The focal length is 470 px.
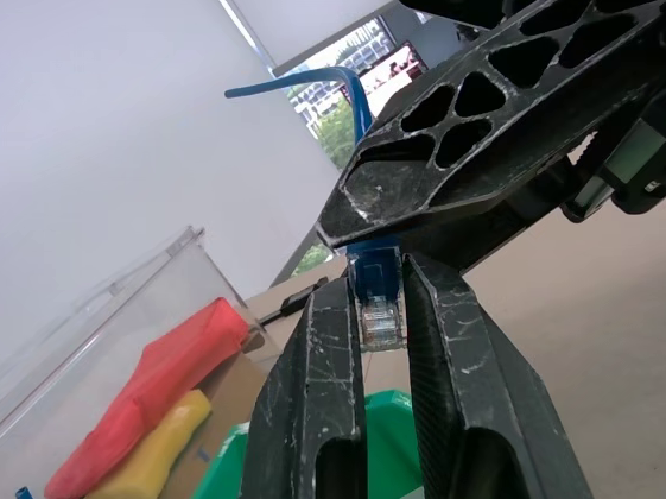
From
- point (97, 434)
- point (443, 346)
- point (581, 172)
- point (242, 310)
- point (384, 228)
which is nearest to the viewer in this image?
point (443, 346)

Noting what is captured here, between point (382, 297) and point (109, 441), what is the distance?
1.178ft

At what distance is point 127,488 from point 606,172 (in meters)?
0.391

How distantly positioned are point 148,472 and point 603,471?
1.064ft

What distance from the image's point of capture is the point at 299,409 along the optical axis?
0.061m

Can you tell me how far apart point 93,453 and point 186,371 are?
0.349ft

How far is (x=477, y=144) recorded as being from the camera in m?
0.080

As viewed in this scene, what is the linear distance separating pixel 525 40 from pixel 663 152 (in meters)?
0.040

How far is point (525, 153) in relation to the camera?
0.080 m

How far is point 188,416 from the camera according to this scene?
1.364ft

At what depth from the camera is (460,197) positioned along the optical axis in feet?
0.265

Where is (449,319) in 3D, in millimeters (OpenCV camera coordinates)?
(18, 11, 71)

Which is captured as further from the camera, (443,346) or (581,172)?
(581,172)

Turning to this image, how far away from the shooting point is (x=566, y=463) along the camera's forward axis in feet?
0.183

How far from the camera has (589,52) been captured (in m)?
0.085

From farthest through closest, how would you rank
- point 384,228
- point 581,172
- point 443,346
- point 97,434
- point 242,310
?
point 242,310, point 97,434, point 581,172, point 384,228, point 443,346

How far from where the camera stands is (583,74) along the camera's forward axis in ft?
0.263

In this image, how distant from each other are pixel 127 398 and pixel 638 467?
36.3cm

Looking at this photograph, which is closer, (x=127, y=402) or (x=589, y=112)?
(x=589, y=112)

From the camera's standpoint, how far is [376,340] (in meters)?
0.094

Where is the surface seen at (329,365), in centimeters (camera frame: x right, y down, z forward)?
(0.0, 1.6, 6.6)

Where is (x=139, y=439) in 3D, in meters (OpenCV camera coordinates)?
(-0.159, 0.156, 0.380)

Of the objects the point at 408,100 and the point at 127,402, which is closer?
the point at 408,100
